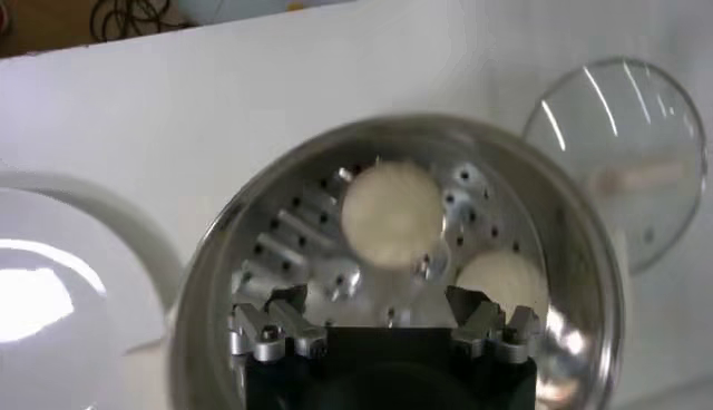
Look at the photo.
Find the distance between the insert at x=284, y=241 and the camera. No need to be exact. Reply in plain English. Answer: The camera sees the insert at x=284, y=241 at a depth of 28 centimeters.
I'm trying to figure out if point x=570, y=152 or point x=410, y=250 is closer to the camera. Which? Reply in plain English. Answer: Point x=570, y=152 and point x=410, y=250 differ in depth, and the closer of them is point x=410, y=250.
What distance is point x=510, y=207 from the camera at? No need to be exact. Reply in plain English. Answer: In camera coordinates, point x=510, y=207 has a depth of 30 centimeters.
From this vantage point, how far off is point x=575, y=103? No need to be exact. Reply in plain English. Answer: In this image, the depth of point x=575, y=103 is roughly 47 centimeters.
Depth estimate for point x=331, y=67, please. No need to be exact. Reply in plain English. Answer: The distance between the lens and point x=331, y=67 is 41 centimeters.
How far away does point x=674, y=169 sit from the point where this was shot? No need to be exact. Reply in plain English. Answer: Measured from the camera, point x=674, y=169 is 42 centimeters away.
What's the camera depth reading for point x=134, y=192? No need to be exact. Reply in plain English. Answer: The distance from the camera to point x=134, y=192 is 39 centimeters.
